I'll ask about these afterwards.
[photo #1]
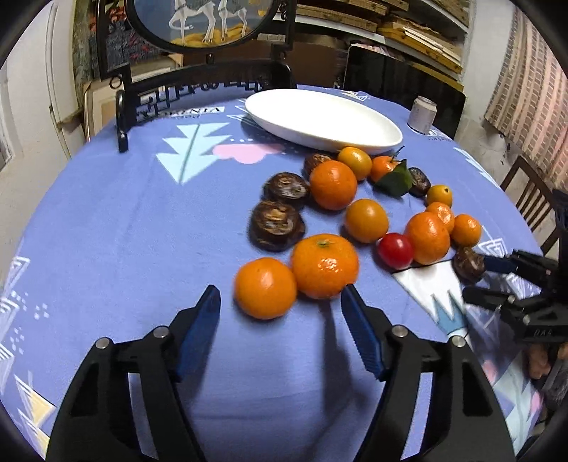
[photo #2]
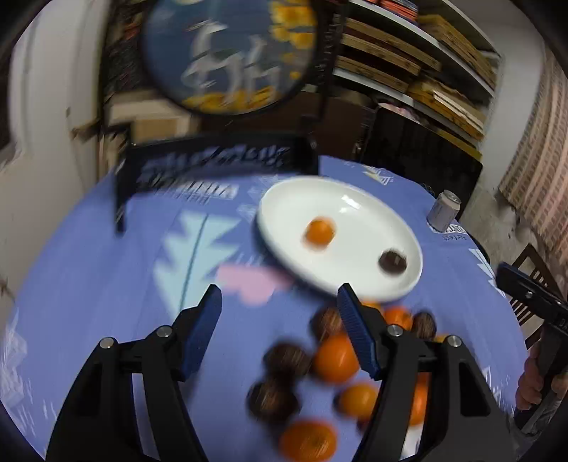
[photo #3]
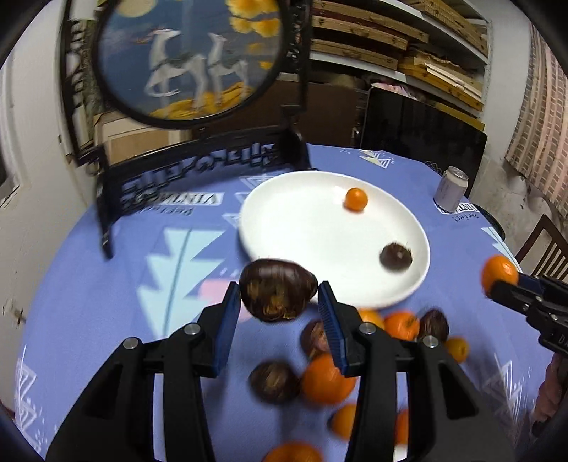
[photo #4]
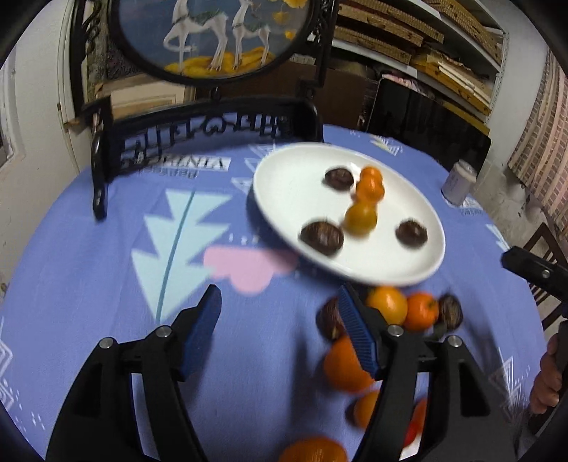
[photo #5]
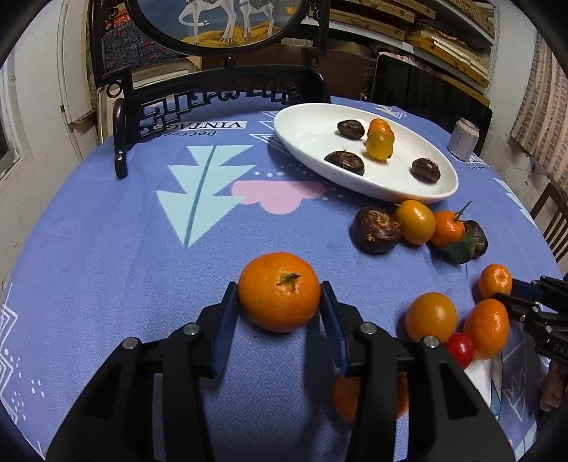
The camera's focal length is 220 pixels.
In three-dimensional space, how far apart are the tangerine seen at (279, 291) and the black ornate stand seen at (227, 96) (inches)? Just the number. 13.1
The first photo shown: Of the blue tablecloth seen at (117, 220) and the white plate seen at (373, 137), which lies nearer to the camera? blue tablecloth
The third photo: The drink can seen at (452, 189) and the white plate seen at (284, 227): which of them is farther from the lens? drink can
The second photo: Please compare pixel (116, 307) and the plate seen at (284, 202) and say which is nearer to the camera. pixel (116, 307)
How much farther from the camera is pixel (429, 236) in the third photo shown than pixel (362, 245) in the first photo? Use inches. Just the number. 5.5
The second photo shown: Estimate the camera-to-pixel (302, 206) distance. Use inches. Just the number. 13.9
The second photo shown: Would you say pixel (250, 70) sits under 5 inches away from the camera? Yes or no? No
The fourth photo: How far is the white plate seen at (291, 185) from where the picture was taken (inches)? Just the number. 11.1
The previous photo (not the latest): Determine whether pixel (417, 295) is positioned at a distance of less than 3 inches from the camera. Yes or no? No
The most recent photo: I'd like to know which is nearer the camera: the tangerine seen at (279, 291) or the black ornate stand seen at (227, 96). tangerine
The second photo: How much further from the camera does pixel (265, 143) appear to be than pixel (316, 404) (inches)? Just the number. 9.1
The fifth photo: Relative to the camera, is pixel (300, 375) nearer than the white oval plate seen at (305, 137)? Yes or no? Yes
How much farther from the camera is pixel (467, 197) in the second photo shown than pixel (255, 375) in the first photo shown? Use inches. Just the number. 41.2
